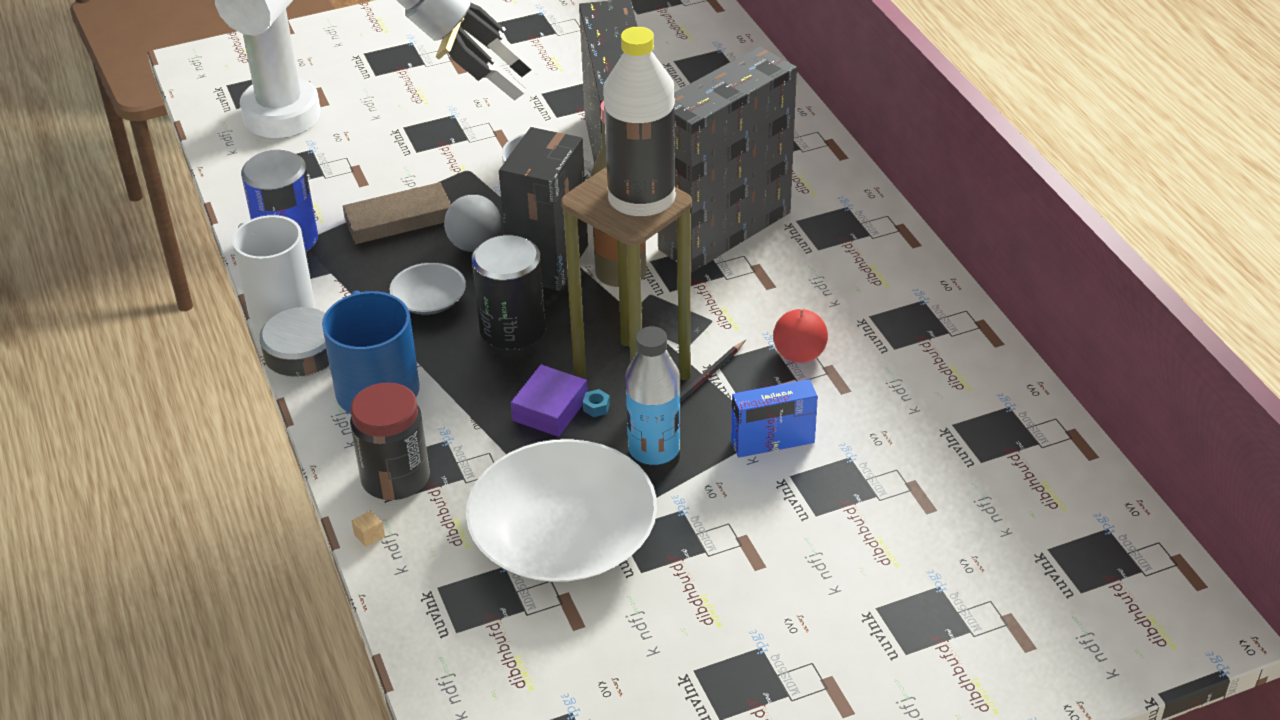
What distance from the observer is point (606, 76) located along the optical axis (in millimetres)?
2082

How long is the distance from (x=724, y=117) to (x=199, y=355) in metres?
1.603

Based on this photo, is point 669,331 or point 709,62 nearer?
point 669,331

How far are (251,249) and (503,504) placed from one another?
0.459 meters

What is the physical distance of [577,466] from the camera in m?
1.828

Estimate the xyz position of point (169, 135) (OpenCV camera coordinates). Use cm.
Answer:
(-99.4, -47.4, 378.7)

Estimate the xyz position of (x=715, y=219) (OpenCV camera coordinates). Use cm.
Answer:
(8.7, -16.1, 205.7)

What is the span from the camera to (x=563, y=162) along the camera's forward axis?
1.978 metres

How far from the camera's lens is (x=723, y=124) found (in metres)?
1.977

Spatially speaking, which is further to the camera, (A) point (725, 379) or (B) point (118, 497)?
(B) point (118, 497)

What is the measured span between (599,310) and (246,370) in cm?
138.1

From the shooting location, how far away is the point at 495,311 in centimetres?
194.7

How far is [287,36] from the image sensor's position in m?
2.235

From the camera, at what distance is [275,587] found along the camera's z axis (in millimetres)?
2863

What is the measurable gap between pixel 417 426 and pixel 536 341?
0.830 feet

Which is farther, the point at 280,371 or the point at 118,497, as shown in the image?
the point at 118,497

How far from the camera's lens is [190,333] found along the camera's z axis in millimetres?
3320

